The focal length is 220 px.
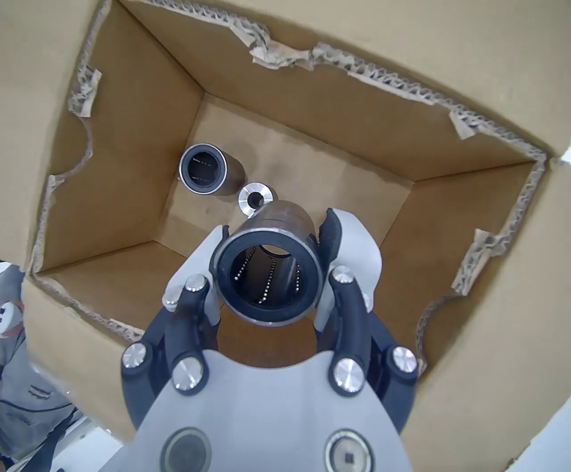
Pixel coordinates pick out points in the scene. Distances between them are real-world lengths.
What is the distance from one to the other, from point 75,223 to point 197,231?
134 mm

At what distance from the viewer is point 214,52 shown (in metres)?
0.150

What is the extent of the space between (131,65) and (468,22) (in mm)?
233

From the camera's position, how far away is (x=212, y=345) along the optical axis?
0.252 feet

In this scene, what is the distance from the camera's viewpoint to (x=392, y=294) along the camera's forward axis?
0.201 m

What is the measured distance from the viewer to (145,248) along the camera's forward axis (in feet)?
0.891

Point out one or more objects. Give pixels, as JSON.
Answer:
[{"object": "steel cylindrical bearing", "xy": [269, 279]}, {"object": "small metal ring", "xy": [255, 196]}]

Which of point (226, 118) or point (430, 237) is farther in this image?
point (226, 118)

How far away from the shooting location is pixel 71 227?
0.170m

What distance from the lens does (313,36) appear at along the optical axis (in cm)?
10.6

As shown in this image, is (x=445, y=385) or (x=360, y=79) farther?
(x=445, y=385)

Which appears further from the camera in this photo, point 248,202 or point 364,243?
point 248,202

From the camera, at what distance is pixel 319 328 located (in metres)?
0.088

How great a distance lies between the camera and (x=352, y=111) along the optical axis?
0.511 feet

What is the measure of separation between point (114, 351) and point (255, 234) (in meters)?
0.155

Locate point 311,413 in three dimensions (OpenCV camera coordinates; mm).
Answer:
(6, 45, 53)

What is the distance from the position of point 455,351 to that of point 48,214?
0.995 ft

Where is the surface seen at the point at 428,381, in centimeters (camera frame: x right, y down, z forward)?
(9.2, 9.4, 13.4)
